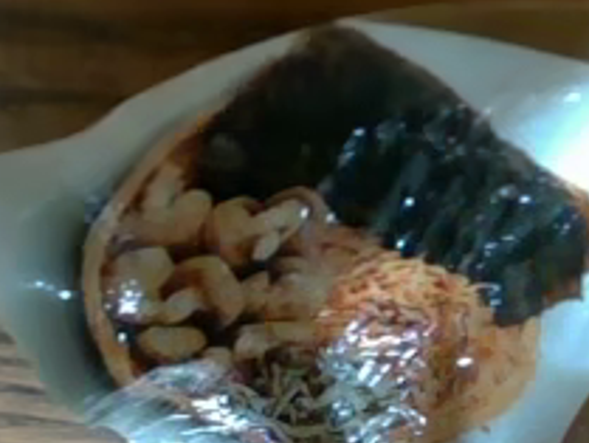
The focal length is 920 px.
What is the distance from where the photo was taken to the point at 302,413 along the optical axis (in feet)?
0.241

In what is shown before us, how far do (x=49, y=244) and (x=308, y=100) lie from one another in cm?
2.4

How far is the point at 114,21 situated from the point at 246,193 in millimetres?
15

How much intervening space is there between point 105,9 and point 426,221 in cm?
2.6

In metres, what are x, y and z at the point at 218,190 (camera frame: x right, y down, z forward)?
(-0.005, -0.002, 0.067)

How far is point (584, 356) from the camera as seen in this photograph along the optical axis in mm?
73

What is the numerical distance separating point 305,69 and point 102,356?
30mm

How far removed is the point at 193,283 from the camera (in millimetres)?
70

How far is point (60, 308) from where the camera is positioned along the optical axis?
0.074 m

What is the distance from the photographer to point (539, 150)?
0.063m

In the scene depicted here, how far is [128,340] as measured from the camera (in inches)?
2.88

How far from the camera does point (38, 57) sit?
0.064 m

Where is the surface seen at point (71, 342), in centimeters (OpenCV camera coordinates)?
(-1.8, 1.0, 7.6)

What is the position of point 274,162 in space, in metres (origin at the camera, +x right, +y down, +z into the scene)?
(-0.001, -0.004, 0.066)

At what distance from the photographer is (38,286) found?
74 mm

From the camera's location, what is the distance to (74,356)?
77 millimetres
